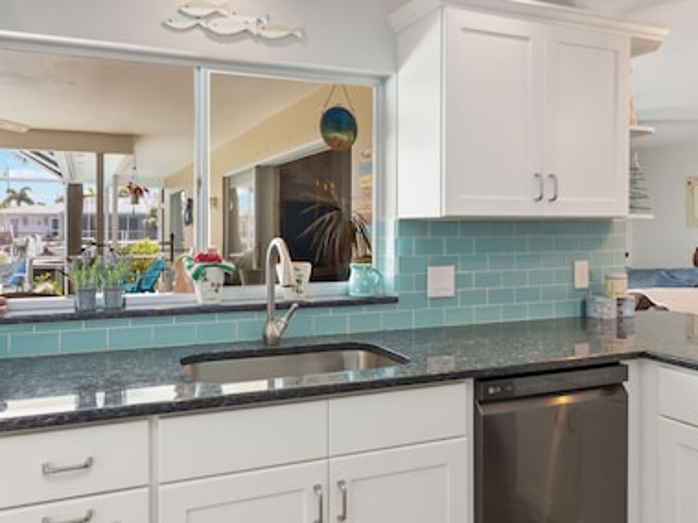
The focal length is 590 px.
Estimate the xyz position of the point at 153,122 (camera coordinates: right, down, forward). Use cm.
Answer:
(-74, -53, 215)

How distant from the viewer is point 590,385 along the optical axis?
1.96 meters

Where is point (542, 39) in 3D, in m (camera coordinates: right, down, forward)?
(0.73, -0.85, 2.29)

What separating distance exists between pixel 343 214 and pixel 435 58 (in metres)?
0.75

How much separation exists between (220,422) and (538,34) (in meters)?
1.83

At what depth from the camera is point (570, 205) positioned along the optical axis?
2401mm

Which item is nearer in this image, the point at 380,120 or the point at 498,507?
the point at 498,507

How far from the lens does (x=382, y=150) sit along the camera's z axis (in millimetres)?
2508

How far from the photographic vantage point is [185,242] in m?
2.22

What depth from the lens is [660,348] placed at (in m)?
2.09

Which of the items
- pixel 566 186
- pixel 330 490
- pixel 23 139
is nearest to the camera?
pixel 330 490

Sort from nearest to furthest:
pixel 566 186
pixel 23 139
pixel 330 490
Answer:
1. pixel 330 490
2. pixel 23 139
3. pixel 566 186

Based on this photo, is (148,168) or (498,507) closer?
(498,507)

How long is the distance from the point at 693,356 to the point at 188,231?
1.77m

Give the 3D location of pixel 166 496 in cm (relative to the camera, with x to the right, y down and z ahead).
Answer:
(-45, 58, 143)

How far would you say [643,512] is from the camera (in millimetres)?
2091

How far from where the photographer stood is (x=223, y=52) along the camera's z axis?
212cm

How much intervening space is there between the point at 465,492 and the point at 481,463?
100mm

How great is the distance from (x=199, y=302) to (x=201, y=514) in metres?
0.85

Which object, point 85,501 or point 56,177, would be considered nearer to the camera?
point 85,501

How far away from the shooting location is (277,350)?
6.74 ft

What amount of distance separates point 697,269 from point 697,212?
1343 mm

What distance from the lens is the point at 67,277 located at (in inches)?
81.0
